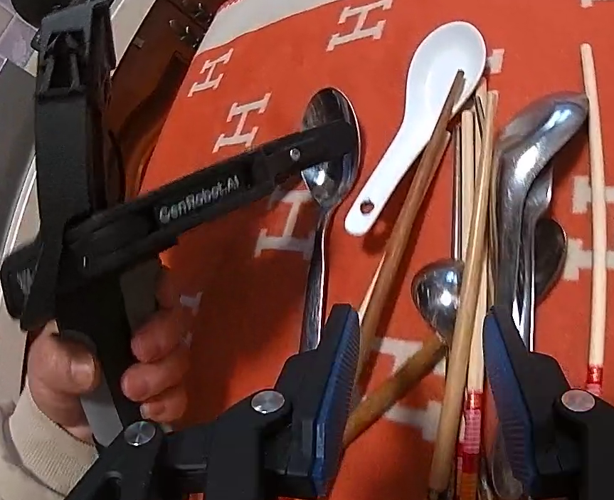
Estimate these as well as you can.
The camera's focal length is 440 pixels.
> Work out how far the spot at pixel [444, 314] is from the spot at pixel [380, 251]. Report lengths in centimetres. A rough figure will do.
About 5 centimetres.
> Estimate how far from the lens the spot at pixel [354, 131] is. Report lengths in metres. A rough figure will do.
About 0.21 metres.
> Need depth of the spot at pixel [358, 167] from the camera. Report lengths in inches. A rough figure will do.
About 8 inches.
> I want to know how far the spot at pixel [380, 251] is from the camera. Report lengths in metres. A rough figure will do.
About 0.19 metres.
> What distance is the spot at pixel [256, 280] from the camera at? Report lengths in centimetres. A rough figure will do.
About 24 centimetres.
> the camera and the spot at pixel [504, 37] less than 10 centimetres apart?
No.
